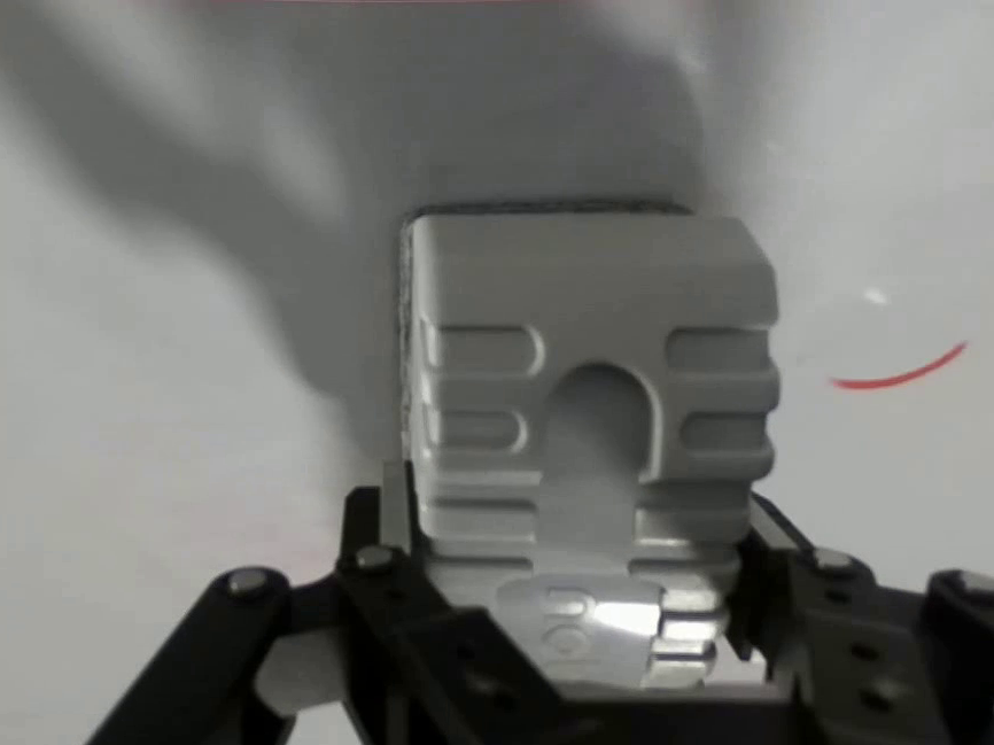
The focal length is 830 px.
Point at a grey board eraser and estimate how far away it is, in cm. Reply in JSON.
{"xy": [591, 313], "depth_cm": 13.0}
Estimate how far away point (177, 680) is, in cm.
9.7
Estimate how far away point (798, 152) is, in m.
0.151
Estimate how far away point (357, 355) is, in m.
0.181
